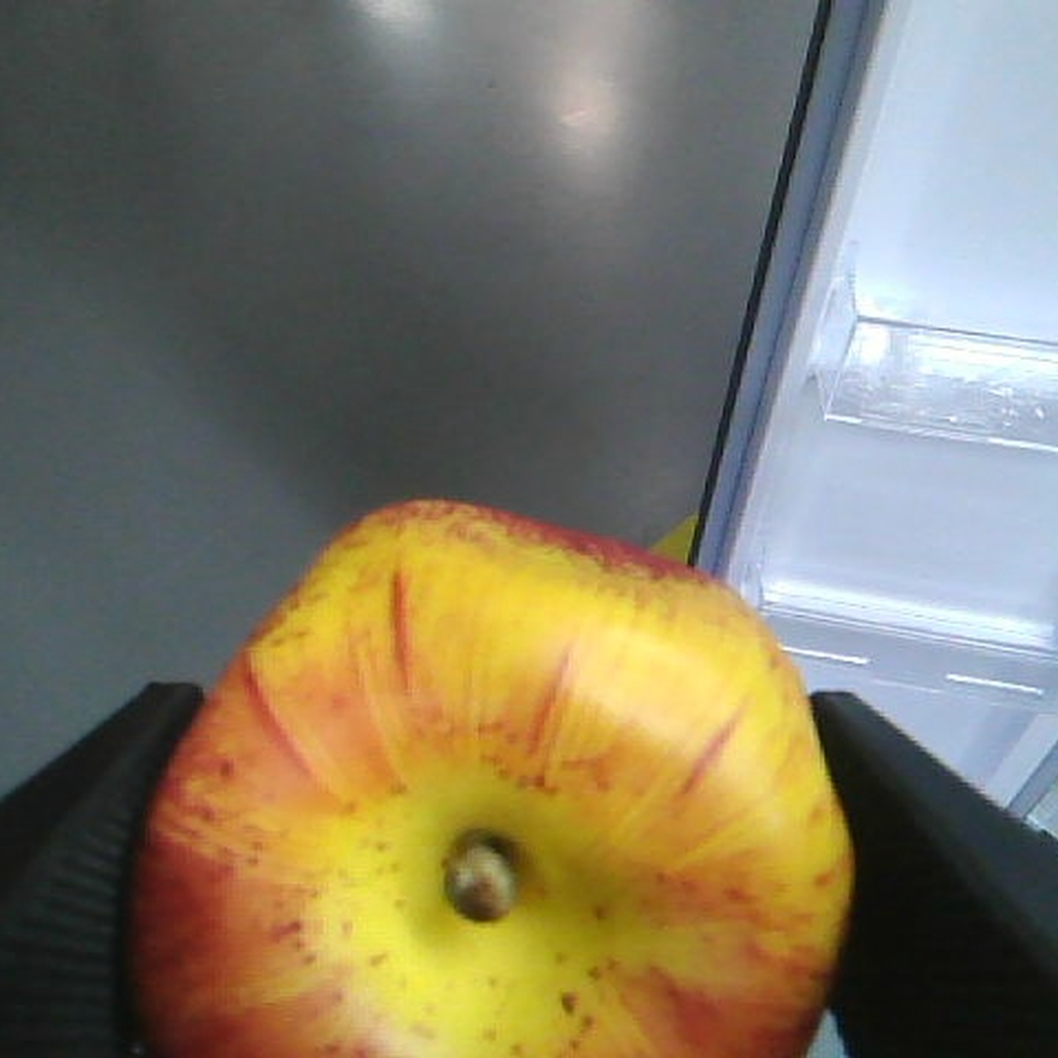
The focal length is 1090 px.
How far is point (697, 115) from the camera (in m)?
2.371
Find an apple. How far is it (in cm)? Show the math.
Position in the image: (501, 803)
Opposite edges: (162, 779), (827, 779)
Apparent size = 827 - 162 = 665 px
Real size ≈ 6.0 cm
Distance from the camera = focal length × real size / apparent size = 1090 × 6.0 / 665 = 9.8 cm
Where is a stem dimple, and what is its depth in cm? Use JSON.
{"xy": [481, 871], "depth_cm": 9.6}
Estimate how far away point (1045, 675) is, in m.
0.892
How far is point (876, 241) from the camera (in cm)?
66.3
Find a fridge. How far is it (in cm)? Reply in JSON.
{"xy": [962, 494], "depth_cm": 80.8}
